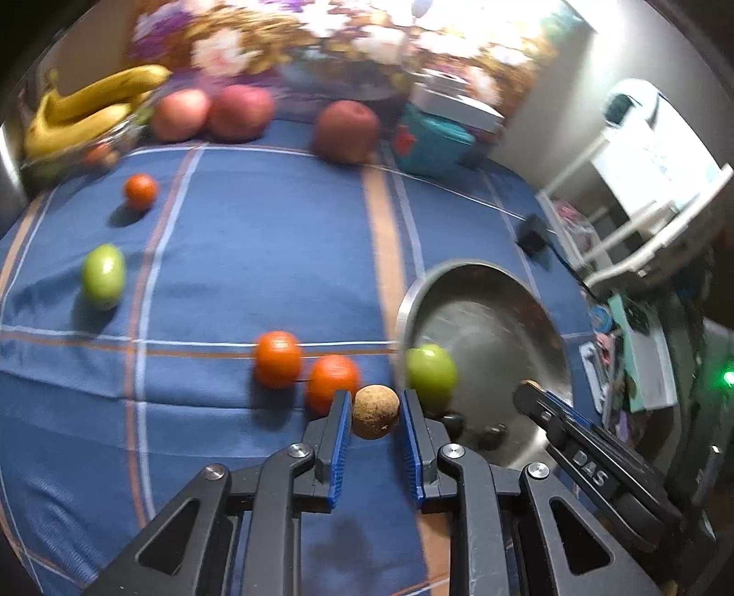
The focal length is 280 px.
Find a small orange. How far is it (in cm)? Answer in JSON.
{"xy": [279, 350], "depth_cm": 16.1}
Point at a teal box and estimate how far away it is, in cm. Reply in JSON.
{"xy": [429, 143], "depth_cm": 29.3}
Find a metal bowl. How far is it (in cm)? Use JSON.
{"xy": [467, 307], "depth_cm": 27.7}
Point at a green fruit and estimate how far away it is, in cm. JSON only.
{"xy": [431, 369], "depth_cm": 19.5}
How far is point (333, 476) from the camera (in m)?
0.07
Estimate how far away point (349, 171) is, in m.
0.29
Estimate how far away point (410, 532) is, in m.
0.17
